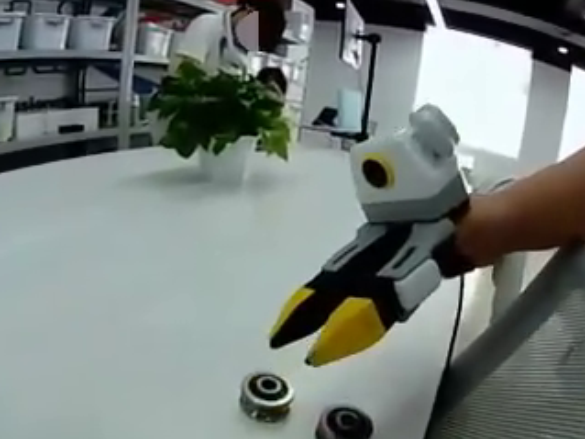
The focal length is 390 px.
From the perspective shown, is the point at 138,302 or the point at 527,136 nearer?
the point at 138,302

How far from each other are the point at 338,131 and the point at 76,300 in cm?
195.0

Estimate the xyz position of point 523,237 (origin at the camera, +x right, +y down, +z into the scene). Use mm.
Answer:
(193, 7, 284)

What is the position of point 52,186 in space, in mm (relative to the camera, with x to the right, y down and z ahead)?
(-575, -102, 817)

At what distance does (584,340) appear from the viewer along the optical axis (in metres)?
0.22

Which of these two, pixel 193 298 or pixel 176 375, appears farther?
pixel 193 298

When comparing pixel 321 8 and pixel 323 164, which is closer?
pixel 323 164

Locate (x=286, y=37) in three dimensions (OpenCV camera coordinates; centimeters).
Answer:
(-2.2, -214.8, 423.7)

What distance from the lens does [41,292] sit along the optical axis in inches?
14.92

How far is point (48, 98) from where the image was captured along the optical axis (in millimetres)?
2398

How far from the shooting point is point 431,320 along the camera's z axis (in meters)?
0.46

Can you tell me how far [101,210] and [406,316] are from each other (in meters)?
0.62

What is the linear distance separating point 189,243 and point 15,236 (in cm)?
29.9

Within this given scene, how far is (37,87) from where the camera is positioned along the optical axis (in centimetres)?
228.3

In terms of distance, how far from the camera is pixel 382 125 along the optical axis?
17.903 ft

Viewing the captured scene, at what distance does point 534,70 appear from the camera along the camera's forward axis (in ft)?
14.38

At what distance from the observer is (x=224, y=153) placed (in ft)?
3.08

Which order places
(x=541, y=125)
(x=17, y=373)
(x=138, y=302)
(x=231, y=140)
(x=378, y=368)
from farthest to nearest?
(x=541, y=125) > (x=231, y=140) > (x=138, y=302) > (x=378, y=368) > (x=17, y=373)

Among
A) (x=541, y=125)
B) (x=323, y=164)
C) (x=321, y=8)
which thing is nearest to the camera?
(x=323, y=164)

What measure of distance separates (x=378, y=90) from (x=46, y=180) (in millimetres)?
5235

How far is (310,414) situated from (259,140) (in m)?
0.79

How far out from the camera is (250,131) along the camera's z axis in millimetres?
929

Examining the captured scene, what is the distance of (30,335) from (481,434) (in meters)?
0.42
